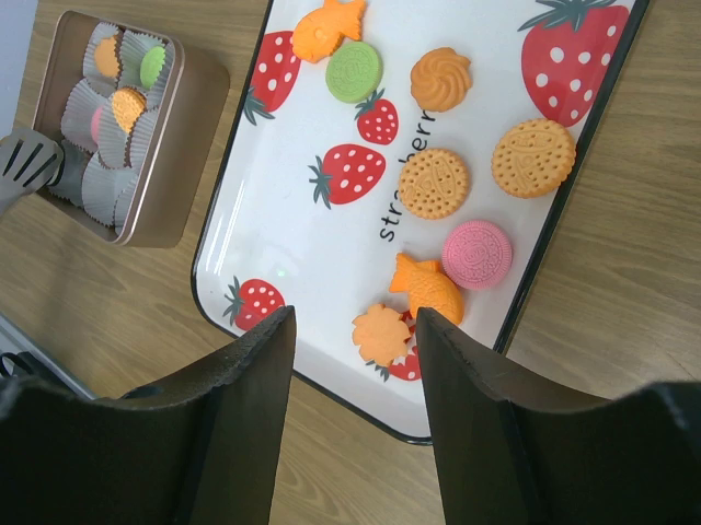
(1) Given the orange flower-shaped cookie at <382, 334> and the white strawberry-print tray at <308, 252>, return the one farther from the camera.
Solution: The white strawberry-print tray sits farther back.
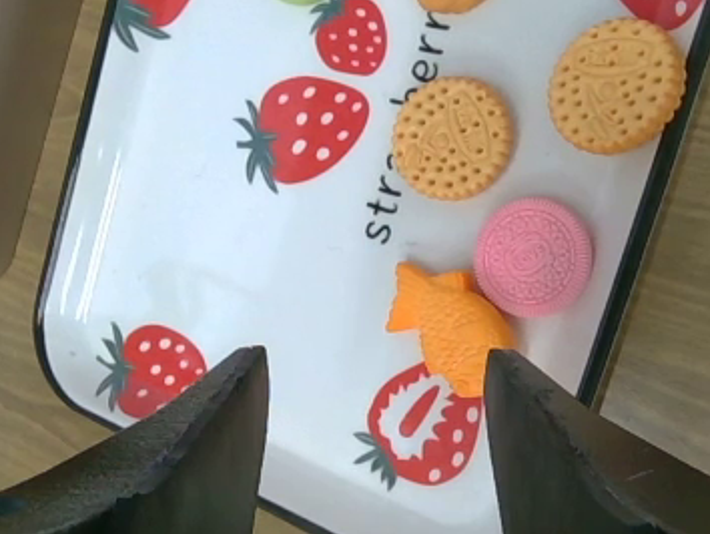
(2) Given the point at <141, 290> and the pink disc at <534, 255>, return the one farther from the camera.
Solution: The point at <141, 290> sits farther back.
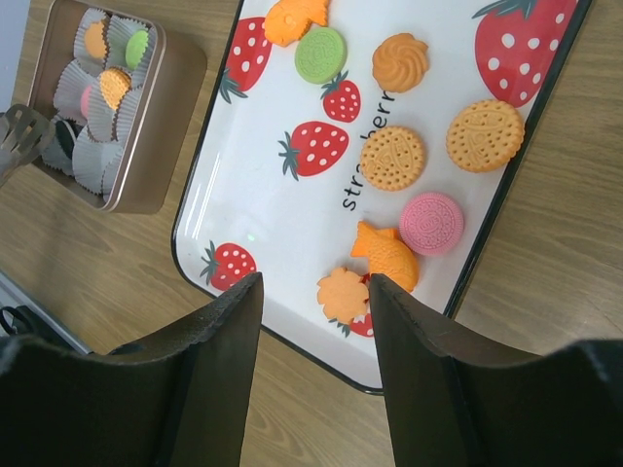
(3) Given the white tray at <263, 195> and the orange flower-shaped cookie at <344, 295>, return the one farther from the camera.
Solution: The white tray sits farther back.
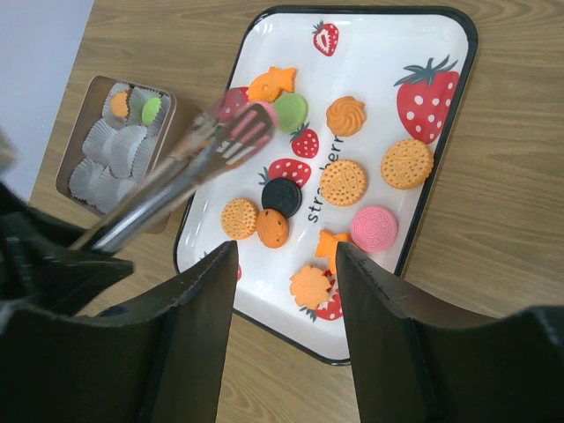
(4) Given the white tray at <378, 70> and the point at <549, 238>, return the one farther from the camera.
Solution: The white tray at <378, 70> sits farther back.
